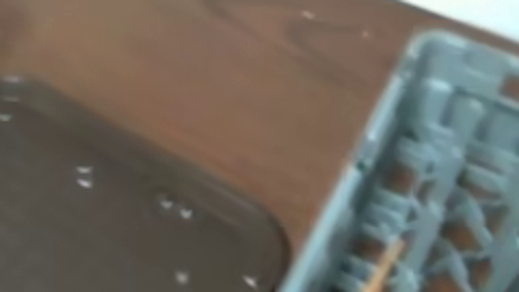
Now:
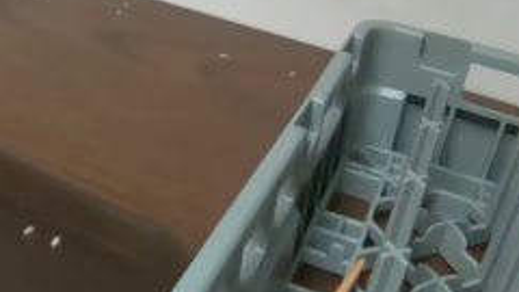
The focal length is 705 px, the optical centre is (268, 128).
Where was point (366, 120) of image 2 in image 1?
[420, 104]
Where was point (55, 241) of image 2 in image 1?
[186, 213]
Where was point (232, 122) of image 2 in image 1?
[313, 90]
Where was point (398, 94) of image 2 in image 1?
[448, 86]
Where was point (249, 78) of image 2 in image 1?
[328, 40]
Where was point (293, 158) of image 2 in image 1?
[350, 198]
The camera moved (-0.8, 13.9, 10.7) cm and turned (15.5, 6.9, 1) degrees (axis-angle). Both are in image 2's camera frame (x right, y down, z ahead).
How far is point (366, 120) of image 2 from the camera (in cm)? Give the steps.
Same point in image 1: (420, 104)
Lens distortion: small
Without the rotation = (420, 104) rotated by (-15.5, -6.9, -1) degrees = (337, 295)
Parallax in y = 295 - 120 = 175 px
Pixels from centre = 295 - 128 = 167 px
Depth = (focal length * move down - pixels from centre * move ahead) / parallax = (705 * 13.9 - 167 * 10.7) / 175 = (9799.5 - 1786.9) / 175 = 8012.6 / 175 = 45.8 cm
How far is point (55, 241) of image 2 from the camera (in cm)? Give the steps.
Same point in image 1: (186, 213)
Lens distortion: small
Without the rotation = (186, 213) rotated by (-15.5, -6.9, -1) degrees = (92, 425)
Parallax in y = 425 - 241 = 184 px
Pixels from centre = 425 - 128 = 297 px
Depth = (focal length * move down - pixels from centre * move ahead) / parallax = (705 * 13.9 - 297 * 10.7) / 184 = (9799.5 - 3177.9) / 184 = 6621.6 / 184 = 36.0 cm
